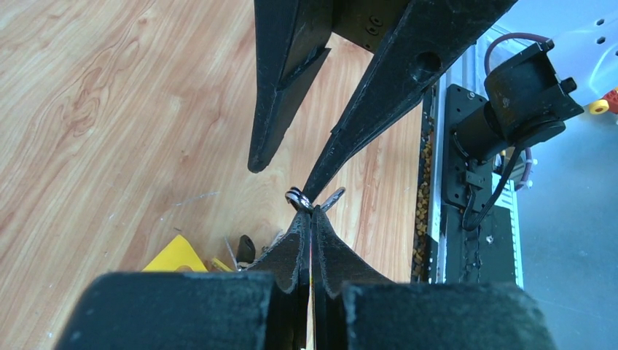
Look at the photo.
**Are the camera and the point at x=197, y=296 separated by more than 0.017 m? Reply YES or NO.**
YES.

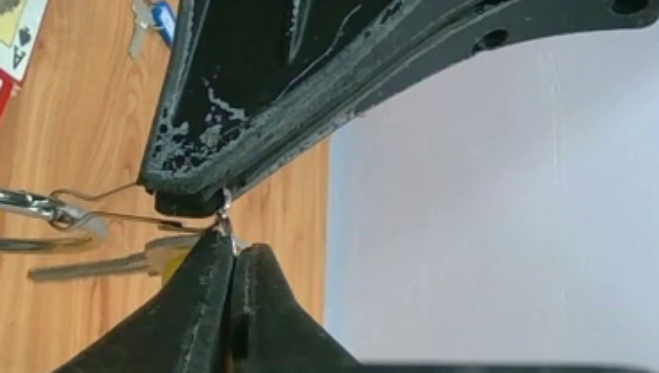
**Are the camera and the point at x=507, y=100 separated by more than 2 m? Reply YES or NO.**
NO.

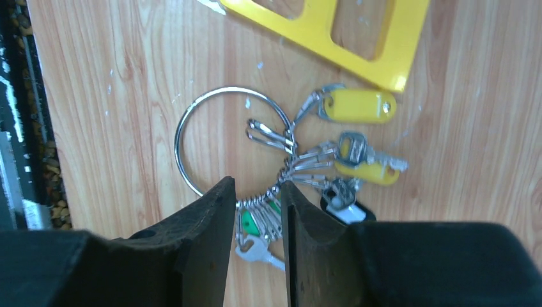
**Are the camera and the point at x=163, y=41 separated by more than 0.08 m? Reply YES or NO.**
YES.

